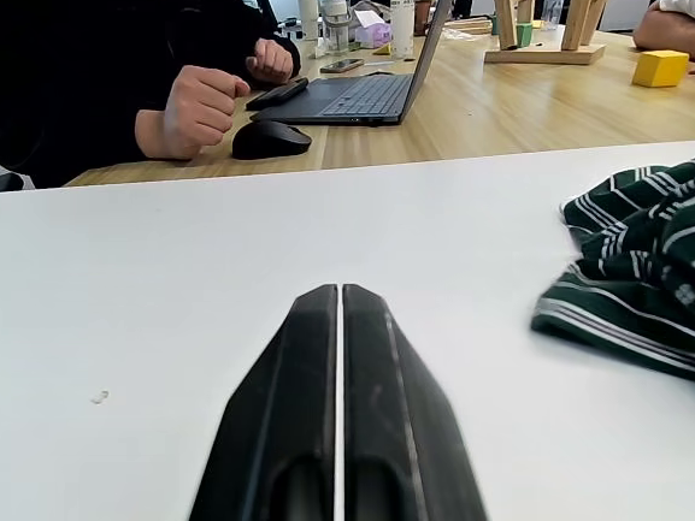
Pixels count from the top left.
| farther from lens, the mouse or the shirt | mouse |
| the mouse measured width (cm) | 4.3 |
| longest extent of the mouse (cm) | 8.8 |
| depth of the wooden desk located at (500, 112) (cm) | 46.6 |
